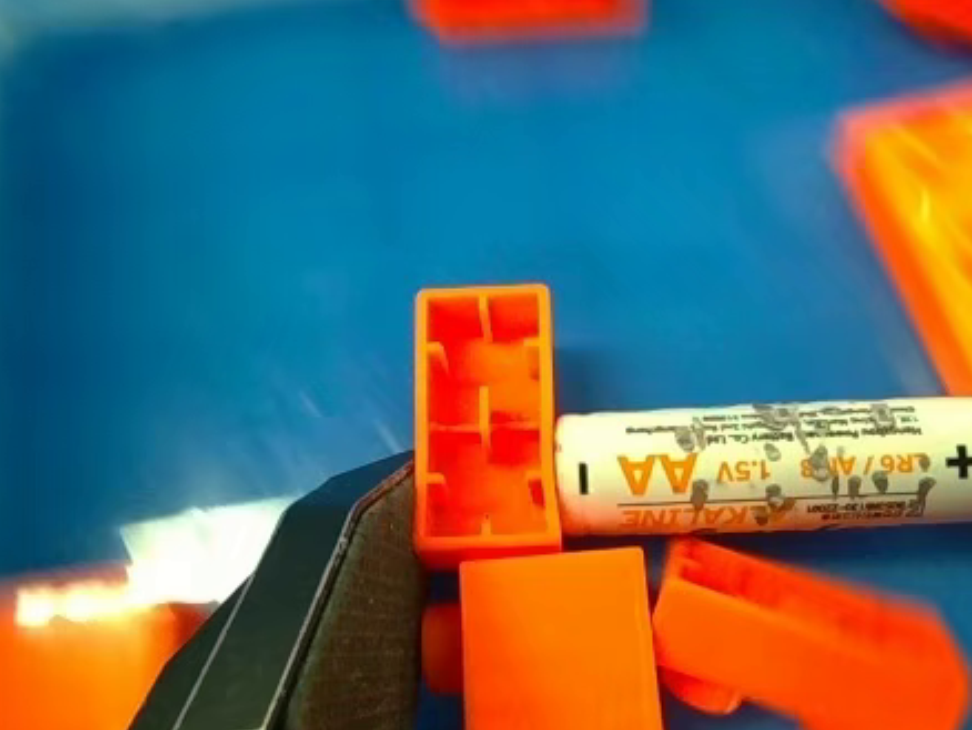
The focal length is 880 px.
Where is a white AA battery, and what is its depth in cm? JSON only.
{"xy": [771, 467], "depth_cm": 10.0}
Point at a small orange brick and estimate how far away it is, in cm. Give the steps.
Pixel: (487, 418)
Opposite edges: (416, 424), (553, 419)
Size in the image = √((553 − 416)² + (424 − 419)²) = 137 px
Physical size ≈ 1.5 cm
Distance from the camera = focal length × physical size / size in the image = 880 × 1.5 / 137 = 9.6 cm
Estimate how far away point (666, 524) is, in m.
0.103
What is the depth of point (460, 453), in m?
0.096
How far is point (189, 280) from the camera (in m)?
0.123
